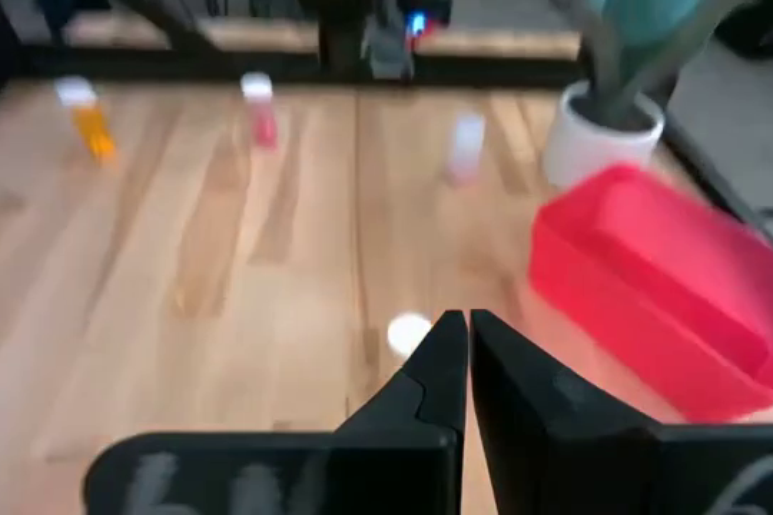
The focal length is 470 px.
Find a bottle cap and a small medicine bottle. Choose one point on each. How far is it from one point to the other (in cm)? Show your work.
Bottle cap: pixel (82, 99), depth ≈ 40.1 cm
Small medicine bottle: pixel (254, 83), depth ≈ 44.4 cm
Offset across the image ≈ 13.6 cm
Depth offset = 44.4 - 40.1 = 4.3 cm
Straight-line distance = √(offset across the image² + depth offset²) = √(13.6² + 4.3²) = 14.3 cm
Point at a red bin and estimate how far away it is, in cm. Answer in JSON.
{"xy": [706, 308], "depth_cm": 37.2}
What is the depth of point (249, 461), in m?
0.034
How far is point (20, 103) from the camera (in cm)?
48.9
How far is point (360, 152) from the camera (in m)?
0.479
